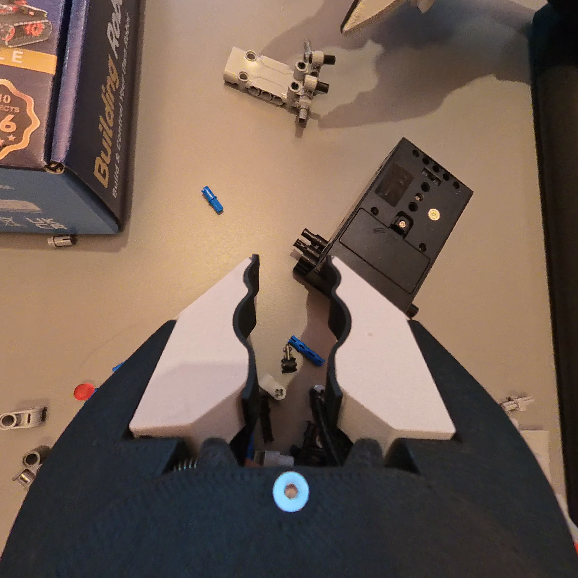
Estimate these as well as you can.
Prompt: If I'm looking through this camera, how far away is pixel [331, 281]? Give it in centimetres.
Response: 12.6 centimetres.

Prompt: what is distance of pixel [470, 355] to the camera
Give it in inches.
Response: Maybe 7.4 inches.

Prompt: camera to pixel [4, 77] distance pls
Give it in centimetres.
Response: Maybe 10.5 centimetres.

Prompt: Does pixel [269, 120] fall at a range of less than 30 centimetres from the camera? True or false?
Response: true

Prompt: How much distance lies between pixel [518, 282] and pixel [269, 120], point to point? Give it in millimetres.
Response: The distance is about 205 millimetres.

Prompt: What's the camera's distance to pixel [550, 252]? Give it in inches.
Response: I'd estimate 8.2 inches.

